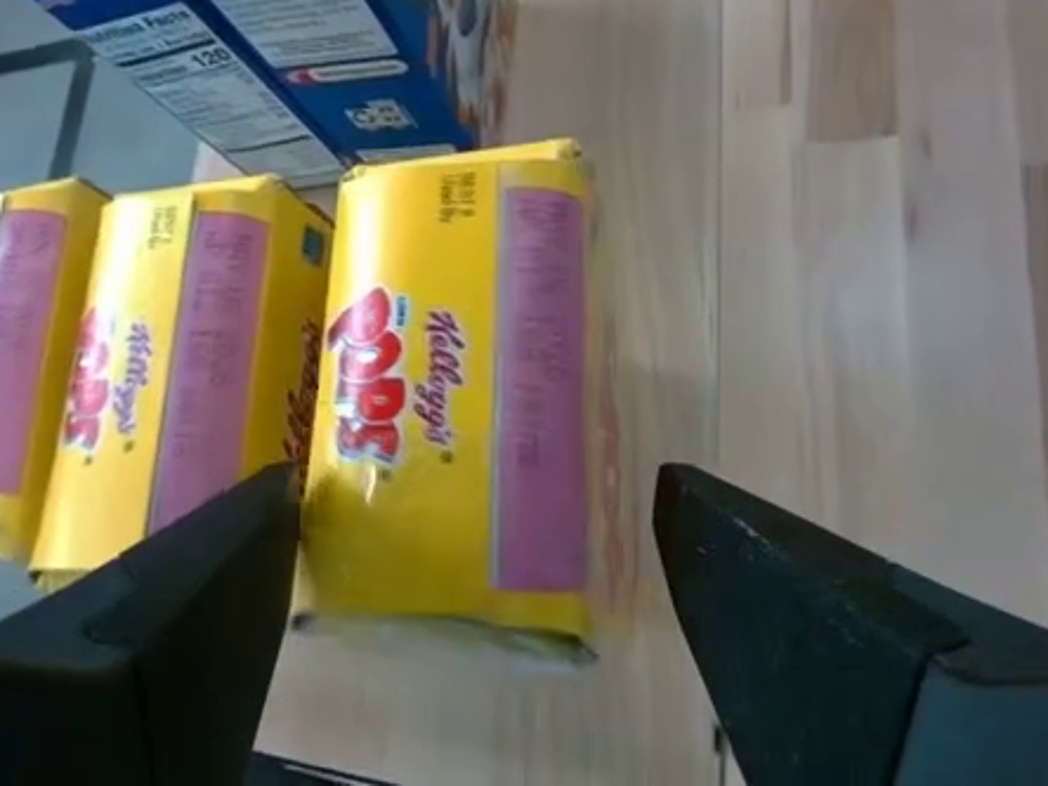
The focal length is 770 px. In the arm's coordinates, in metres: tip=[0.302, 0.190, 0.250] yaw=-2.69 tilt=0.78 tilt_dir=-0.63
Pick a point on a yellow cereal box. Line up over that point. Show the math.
Yellow cereal box: at (5, 244)
Spot straight below the gripper: (488, 501)
Gap right in the picture ≈ -0.086 m
Gap up in the picture ≈ 0.051 m
Picture right, in the arm's axes = (cos(yaw), sin(yaw)) = (cos(-2.69), sin(-2.69)) = (-0.900, -0.436)
Picture up, in the arm's axes = (-sin(yaw), cos(yaw)) = (0.436, -0.900)
Move = gap right · picture right + gap up · picture up = -0.086 · (-0.900, -0.436) + 0.051 · (0.436, -0.900) = (0.100, -0.008) m
Goal = tip + move = (0.302, 0.190) + (0.100, -0.008) = (0.402, 0.182) m
Distance to move = √(0.100² + (-0.008)²) = 0.100 m
Lined up already (within 0.02 m)? 0.100 ≥ 0.02, so no
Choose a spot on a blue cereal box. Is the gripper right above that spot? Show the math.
Blue cereal box: at (374, 15)
Spot straight below the gripper: (488, 501)
Gap right in the picture ≈ -0.031 m
Gap up in the picture ≈ 0.116 m
Picture right, in the arm's axes = (cos(yaw), sin(yaw)) = (cos(-2.69), sin(-2.69)) = (-0.900, -0.436)
Picture up, in the arm's axes = (-sin(yaw), cos(yaw)) = (0.436, -0.900)
Move = gap right · picture right + gap up · picture up = -0.031 · (-0.900, -0.436) + 0.116 · (0.436, -0.900) = (0.078, -0.091) m
Goal = tip + move = (0.302, 0.190) + (0.078, -0.091) = (0.380, 0.099) m
Distance to move = √(0.078² + (-0.091)²) = 0.120 m
Lined up (within 0.02 m)? 0.120 ≥ 0.02, so no
